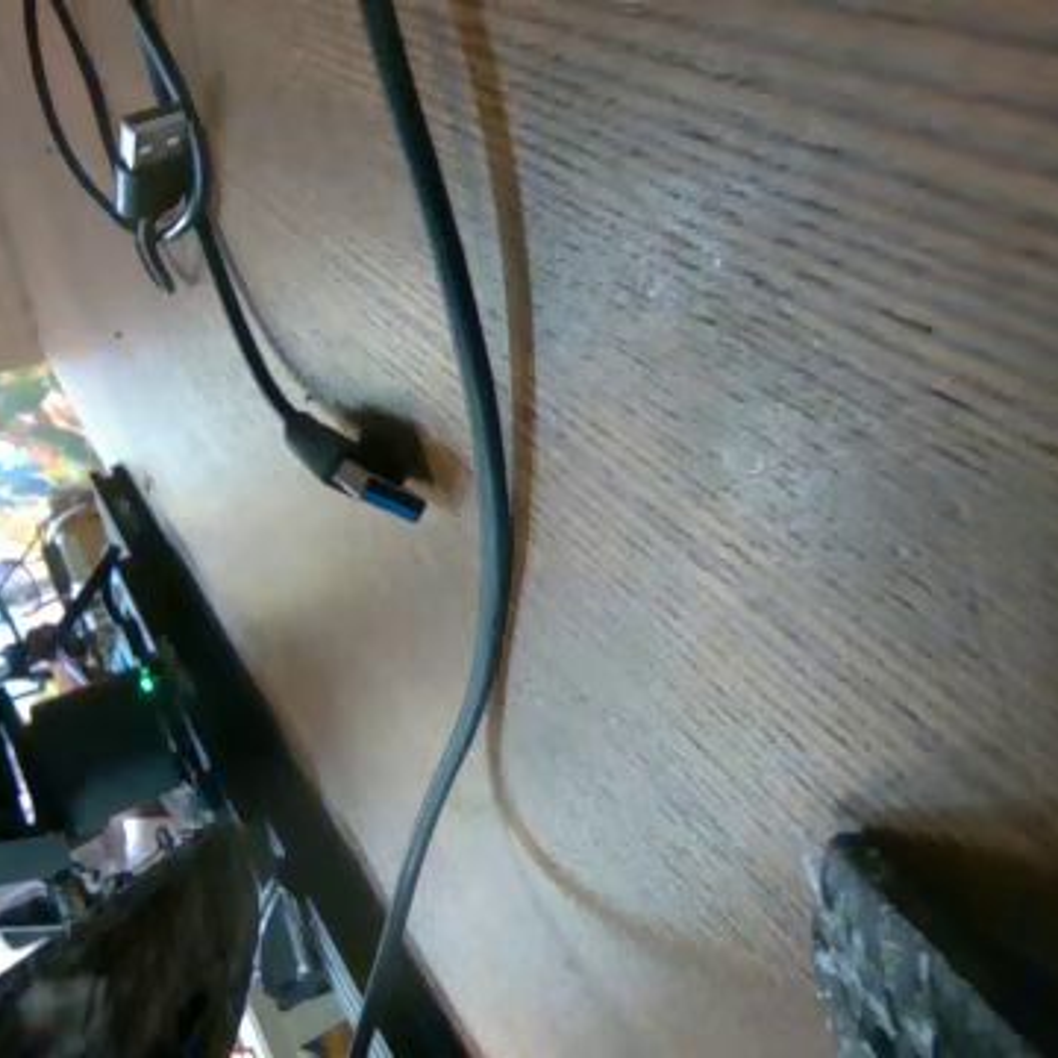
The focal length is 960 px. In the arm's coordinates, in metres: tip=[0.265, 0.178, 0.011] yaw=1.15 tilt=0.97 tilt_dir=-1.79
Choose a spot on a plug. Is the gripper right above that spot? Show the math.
Plug: at (330, 454)
Going straight down, the gripper lands at: (740, 759)
Gap right in the image: about -0.096 m
Gap up in the image: about -0.003 m
Image right, in the arm's axes = (cos(yaw), sin(yaw)) = (cos(1.15), sin(1.15)) = (0.408, 0.913)
Image up, in the arm's axes = (-sin(yaw), cos(yaw)) = (-0.913, 0.408)
Move = gap right * image right + gap up * image up = -0.096 * (0.408, 0.913) + (-0.003) * (-0.913, 0.408) = (-0.036, -0.089) m
New position = tip + move = (0.265, 0.178) + (-0.036, -0.089) = (0.229, 0.089) m
Distance to move = sqrt((-0.036)^2 + (-0.089)^2) = 0.096 m
Lined up (within 0.02 m)? 0.096 >= 0.02, so no
